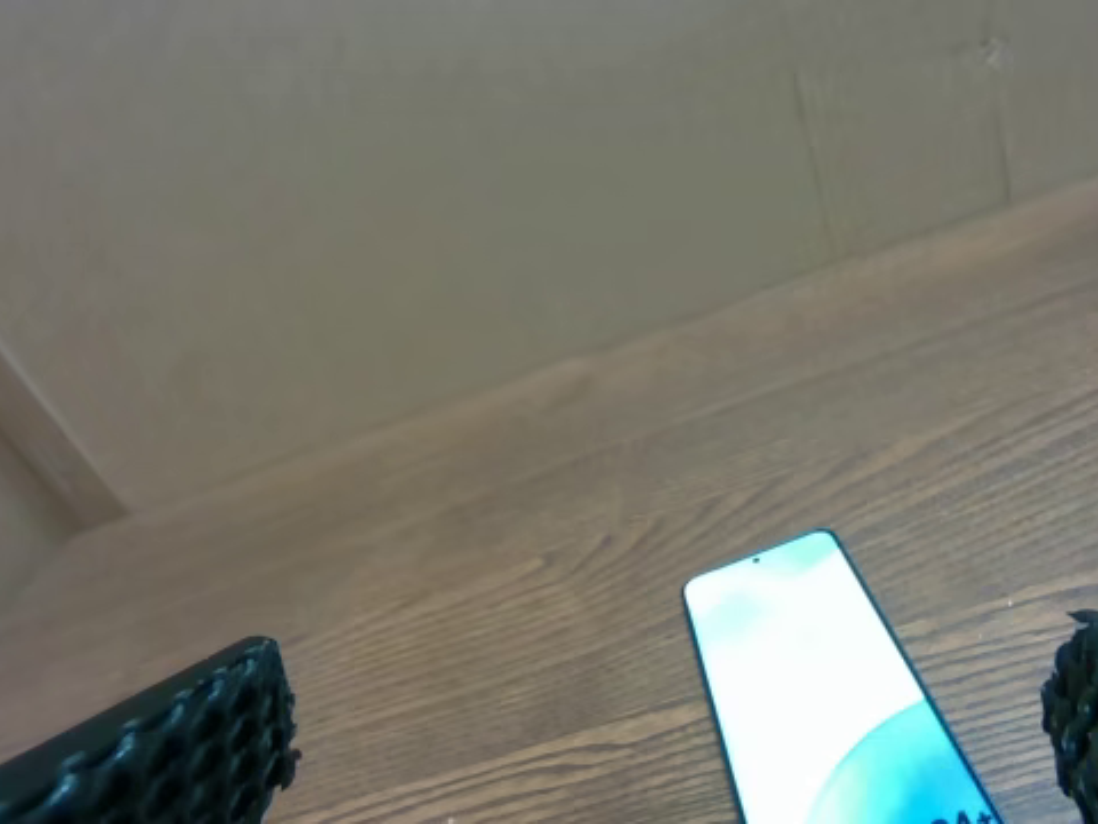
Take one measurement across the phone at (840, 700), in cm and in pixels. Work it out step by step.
Physical size ≈ 7.3 cm
Edges: (723, 745), (914, 673)
Apparent size = √((914 - 723)² + (745 - 673)²) = 204 px
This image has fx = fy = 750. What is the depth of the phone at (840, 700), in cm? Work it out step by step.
Depth = focal length · physical size / apparent size = 750 · 7.3 / 204 = 26.8 cm
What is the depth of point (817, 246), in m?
0.61
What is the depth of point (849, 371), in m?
0.47
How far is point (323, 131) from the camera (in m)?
0.54
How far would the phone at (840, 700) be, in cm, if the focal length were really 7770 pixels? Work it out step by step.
Depth = focal length · physical size / apparent size = 7770 · 7.3 / 204 = 278.0 cm
